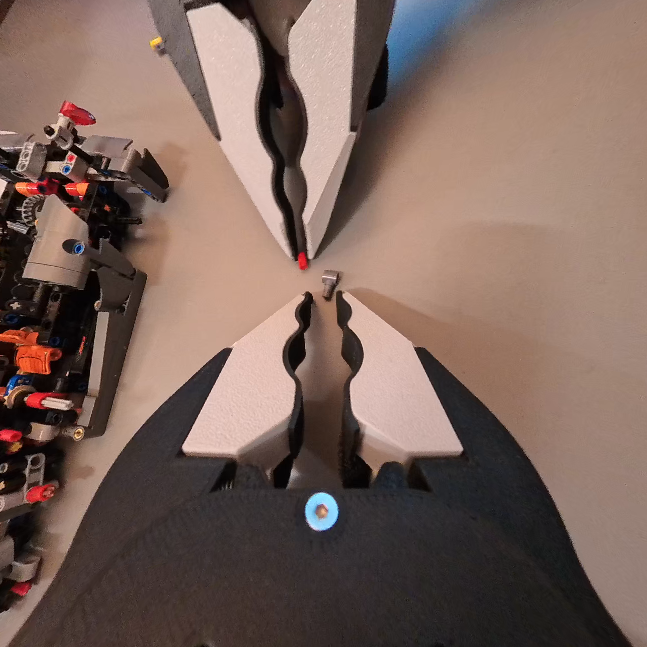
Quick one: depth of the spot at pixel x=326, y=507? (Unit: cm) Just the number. 5.1
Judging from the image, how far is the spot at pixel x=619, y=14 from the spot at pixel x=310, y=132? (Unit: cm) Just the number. 21.5
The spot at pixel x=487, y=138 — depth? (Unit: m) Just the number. 0.160
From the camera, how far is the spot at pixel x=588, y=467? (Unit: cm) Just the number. 11.9
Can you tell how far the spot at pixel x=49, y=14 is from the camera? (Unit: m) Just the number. 0.260
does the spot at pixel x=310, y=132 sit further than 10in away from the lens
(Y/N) N
